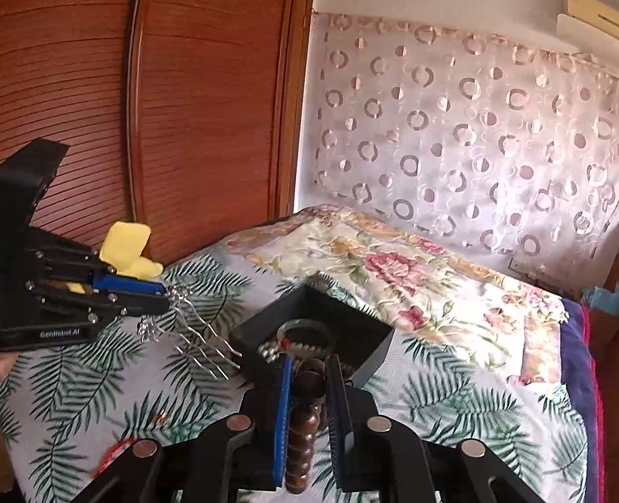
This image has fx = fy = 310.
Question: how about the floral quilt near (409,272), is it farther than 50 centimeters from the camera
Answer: yes

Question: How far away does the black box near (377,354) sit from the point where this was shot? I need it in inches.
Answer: Its depth is about 11.4 inches.

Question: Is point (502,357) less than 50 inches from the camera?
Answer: yes

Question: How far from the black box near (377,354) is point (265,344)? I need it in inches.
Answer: 5.2 inches

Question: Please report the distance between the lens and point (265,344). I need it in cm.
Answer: Maybe 34.3 centimeters.

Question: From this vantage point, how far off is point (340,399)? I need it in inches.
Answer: Close to 3.5 inches.

